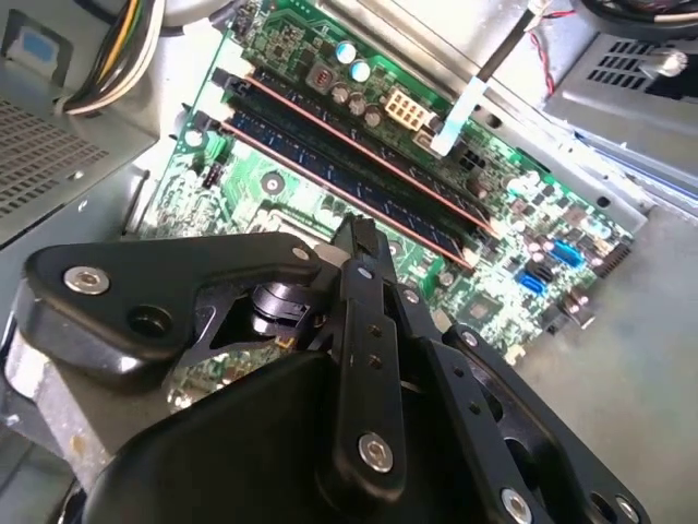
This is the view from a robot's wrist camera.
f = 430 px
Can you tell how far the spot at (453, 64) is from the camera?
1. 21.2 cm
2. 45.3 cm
1. 21.2 cm
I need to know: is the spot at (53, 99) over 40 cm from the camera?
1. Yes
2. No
2. No
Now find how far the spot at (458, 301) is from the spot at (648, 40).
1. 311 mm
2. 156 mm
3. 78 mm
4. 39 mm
2. 156 mm
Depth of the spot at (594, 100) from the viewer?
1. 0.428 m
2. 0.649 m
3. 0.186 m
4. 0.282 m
3. 0.186 m
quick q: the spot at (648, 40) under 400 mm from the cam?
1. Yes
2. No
1. Yes
